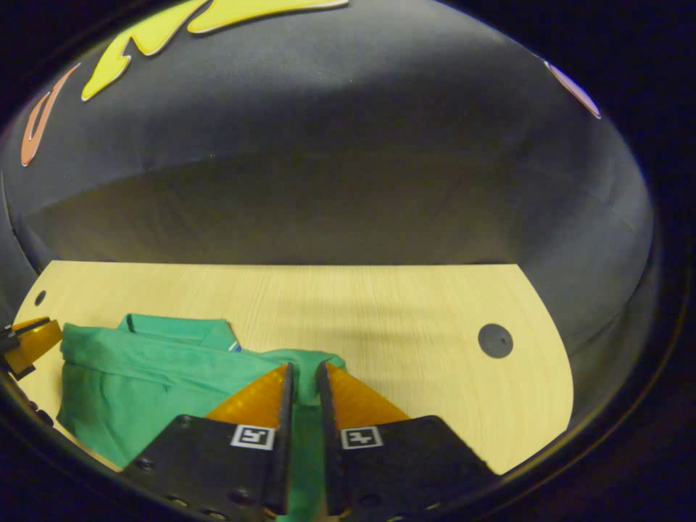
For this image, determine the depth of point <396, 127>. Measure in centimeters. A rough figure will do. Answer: roughly 16 cm
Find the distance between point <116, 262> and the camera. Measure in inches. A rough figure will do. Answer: roughly 10 in
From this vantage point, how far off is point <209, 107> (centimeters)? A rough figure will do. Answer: roughly 12 cm
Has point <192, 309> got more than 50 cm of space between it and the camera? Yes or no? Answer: no
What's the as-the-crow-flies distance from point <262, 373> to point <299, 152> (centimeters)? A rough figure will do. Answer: roughly 22 cm
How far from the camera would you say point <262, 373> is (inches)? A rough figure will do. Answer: roughly 7 in
